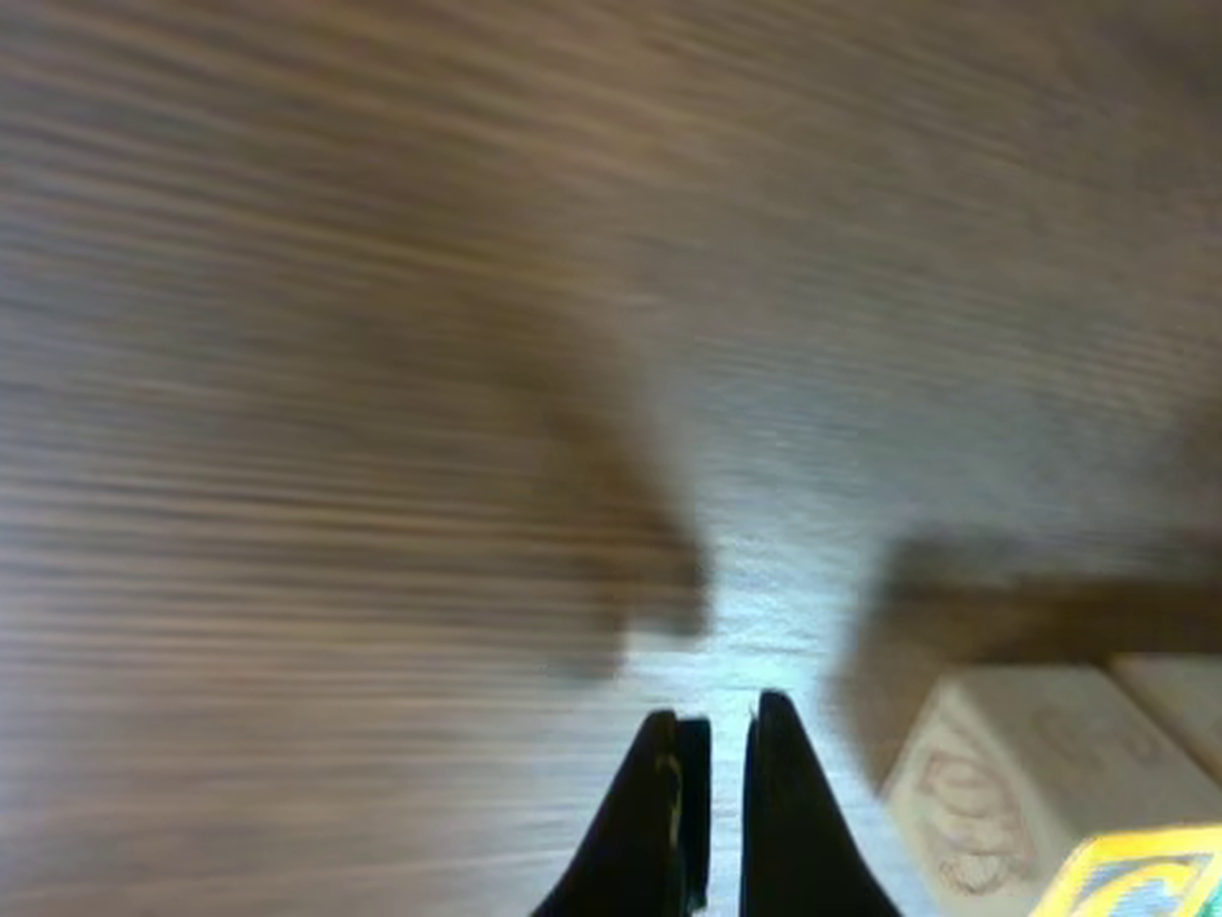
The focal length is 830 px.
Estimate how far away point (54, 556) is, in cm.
7.7
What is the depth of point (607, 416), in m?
0.09
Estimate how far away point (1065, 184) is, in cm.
8.8
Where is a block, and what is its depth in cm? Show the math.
Location: (1037, 767)
Opposite edges: (884, 792), (1220, 792)
Size in pixels = 1220 − 884 = 336 px
Actual size ≈ 4.5 cm
Distance = focal length × actual size ÷ size in pixels = 830 × 4.5 ÷ 336 = 11.1 cm
